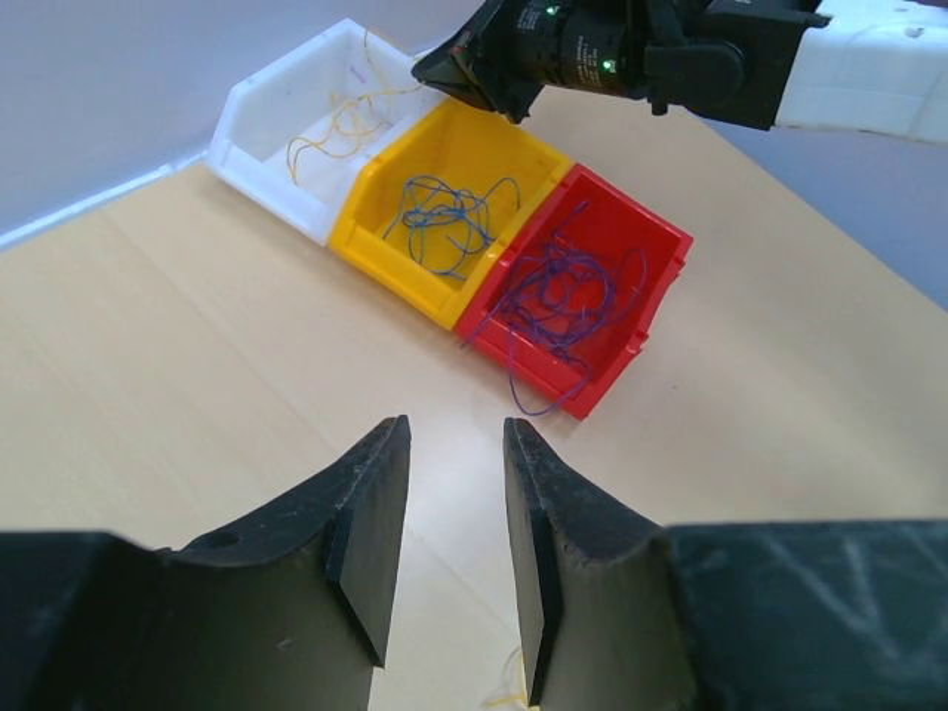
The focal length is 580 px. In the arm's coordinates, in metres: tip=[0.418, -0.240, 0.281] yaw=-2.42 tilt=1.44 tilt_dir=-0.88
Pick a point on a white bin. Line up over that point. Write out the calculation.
White bin: pixel (273, 135)
Spot straight below the gripper: (380, 598)
Error right in the picture: about -0.124 m
Error up in the picture: about 0.362 m
Picture right, in the arm's axes = (cos(yaw), sin(yaw)) = (cos(-2.42), sin(-2.42)) = (-0.751, -0.661)
Picture up, in the arm's axes = (-sin(yaw), cos(yaw)) = (0.661, -0.751)
Move = error right * picture right + error up * picture up = -0.124 * (-0.751, -0.661) + 0.362 * (0.661, -0.751) = (0.332, -0.190) m
New position = tip + move = (0.418, -0.240) + (0.332, -0.190) = (0.750, -0.430) m
Distance to move = sqrt(0.332^2 + (-0.190)^2) = 0.383 m
Lined up before the move (within 0.02 m)? 0.383 >= 0.02, so no
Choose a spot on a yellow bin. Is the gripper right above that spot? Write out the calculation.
Yellow bin: pixel (489, 156)
Spot straight below the gripper: (380, 598)
Error right in the picture: about 0.062 m
Error up in the picture: about 0.358 m
Picture right, in the arm's axes = (cos(yaw), sin(yaw)) = (cos(-2.42), sin(-2.42)) = (-0.751, -0.661)
Picture up, in the arm's axes = (-sin(yaw), cos(yaw)) = (0.661, -0.751)
Move = error right * picture right + error up * picture up = 0.062 * (-0.751, -0.661) + 0.358 * (0.661, -0.751) = (0.190, -0.310) m
New position = tip + move = (0.418, -0.240) + (0.190, -0.310) = (0.608, -0.550) m
Distance to move = sqrt(0.190^2 + (-0.310)^2) = 0.364 m
Lined up (within 0.02 m)? 0.364 >= 0.02, so no
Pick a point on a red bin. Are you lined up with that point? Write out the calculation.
Red bin: pixel (652, 245)
Spot straight below the gripper: (380, 598)
Error right in the picture: about 0.201 m
Error up in the picture: about 0.275 m
Picture right, in the arm's axes = (cos(yaw), sin(yaw)) = (cos(-2.42), sin(-2.42)) = (-0.751, -0.661)
Picture up, in the arm's axes = (-sin(yaw), cos(yaw)) = (0.661, -0.751)
Move = error right * picture right + error up * picture up = 0.201 * (-0.751, -0.661) + 0.275 * (0.661, -0.751) = (0.031, -0.339) m
New position = tip + move = (0.418, -0.240) + (0.031, -0.339) = (0.449, -0.579) m
Distance to move = sqrt(0.031^2 + (-0.339)^2) = 0.340 m
Lined up (within 0.02 m)? 0.340 >= 0.02, so no
